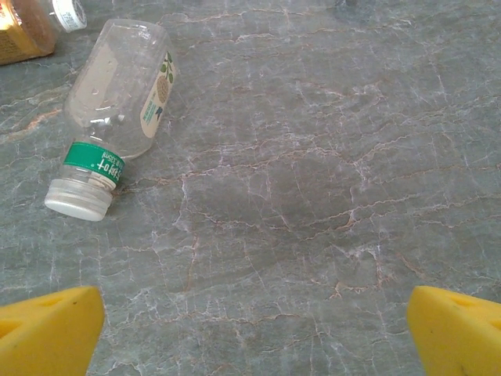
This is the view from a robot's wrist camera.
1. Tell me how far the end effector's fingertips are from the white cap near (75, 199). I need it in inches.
approx. 6.6 inches
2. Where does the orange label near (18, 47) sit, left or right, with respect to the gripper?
left
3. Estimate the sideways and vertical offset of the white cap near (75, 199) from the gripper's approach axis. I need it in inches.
left 4.8 inches; down 1.0 inches
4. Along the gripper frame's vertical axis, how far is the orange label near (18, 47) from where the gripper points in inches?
up 2.5 inches
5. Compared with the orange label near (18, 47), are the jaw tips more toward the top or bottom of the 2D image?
bottom
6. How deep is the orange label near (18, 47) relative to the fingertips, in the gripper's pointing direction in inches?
approx. 9.6 inches
